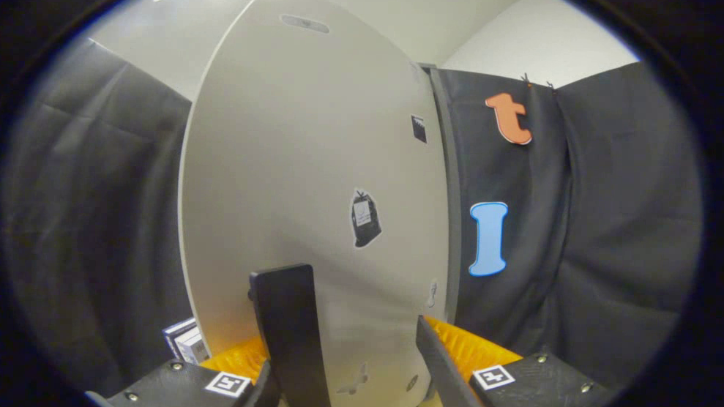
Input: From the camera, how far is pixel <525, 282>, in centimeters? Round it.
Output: Somewhere near 76 cm.
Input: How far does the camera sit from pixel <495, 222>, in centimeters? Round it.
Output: Close to 79 cm.
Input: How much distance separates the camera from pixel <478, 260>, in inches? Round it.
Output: Approximately 31 in.
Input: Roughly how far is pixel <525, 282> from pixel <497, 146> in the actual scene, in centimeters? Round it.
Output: Somewhere around 63 cm.
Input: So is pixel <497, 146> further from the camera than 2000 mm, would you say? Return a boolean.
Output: False
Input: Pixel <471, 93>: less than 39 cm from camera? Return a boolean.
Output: False
